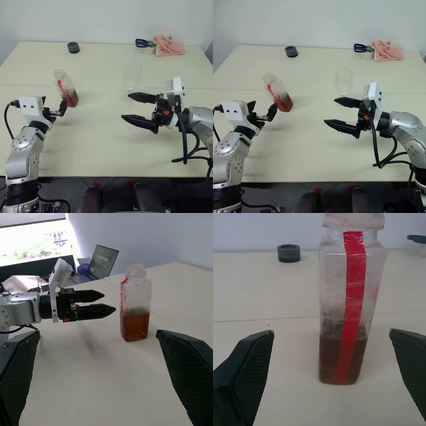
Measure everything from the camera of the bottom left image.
Question: Give me the longest visible dimension of the bottle at 135,308.
Answer: roughly 0.157 meters

